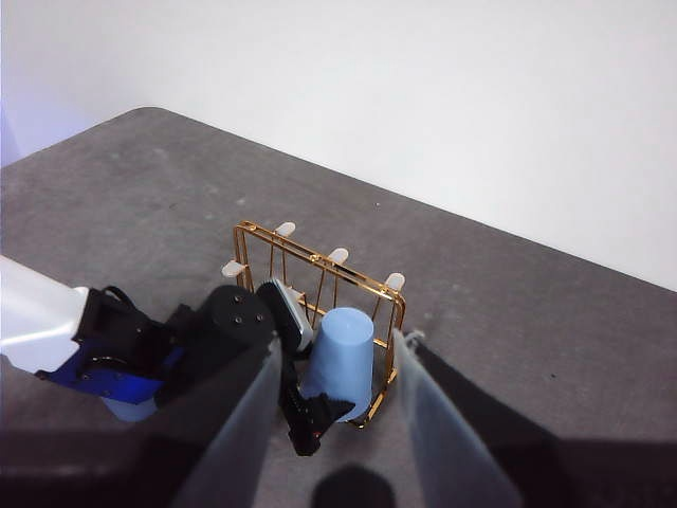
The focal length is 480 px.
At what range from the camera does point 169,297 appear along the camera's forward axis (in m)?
0.695

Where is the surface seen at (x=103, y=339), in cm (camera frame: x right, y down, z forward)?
(-17.8, 6.3, 34.9)

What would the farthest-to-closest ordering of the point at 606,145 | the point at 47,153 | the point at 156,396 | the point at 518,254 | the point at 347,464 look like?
1. the point at 47,153
2. the point at 518,254
3. the point at 606,145
4. the point at 347,464
5. the point at 156,396

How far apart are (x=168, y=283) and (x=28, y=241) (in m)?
0.242

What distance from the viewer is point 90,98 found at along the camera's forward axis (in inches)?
46.59

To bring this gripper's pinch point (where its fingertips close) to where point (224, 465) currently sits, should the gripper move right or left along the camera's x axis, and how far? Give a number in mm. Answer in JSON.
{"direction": "left", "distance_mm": 21}

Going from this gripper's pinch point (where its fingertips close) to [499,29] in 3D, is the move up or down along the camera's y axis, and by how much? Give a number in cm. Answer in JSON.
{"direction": "up", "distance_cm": 35.7}

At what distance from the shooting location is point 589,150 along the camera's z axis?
2.446 ft

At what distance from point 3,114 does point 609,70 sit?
1.546 m

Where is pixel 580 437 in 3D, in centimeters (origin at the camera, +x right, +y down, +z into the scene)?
(28.6, 22.7, 58.7)

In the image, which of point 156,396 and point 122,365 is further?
point 156,396

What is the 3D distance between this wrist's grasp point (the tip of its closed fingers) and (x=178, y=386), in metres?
0.308

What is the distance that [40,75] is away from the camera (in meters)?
1.198

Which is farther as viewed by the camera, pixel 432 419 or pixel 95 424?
pixel 95 424

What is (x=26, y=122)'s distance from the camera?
133.8cm

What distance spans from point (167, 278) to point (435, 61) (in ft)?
1.788

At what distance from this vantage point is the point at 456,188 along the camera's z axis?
2.925 ft

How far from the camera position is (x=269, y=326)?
41.0 cm

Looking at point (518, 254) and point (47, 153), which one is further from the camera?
point (47, 153)

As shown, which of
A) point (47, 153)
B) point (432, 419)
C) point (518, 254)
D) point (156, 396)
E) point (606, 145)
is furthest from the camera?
point (47, 153)

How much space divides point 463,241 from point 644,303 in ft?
0.989

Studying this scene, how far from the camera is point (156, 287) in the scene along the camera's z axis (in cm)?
70.6

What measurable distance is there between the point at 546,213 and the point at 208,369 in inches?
26.17

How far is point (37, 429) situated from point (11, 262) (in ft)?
0.983

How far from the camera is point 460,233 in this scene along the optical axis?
87.2 cm

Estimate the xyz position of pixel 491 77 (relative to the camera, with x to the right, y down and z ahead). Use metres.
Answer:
(0.227, -0.275, 0.752)

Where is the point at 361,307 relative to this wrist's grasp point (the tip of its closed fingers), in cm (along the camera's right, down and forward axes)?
(2.2, 5.7, 58.0)
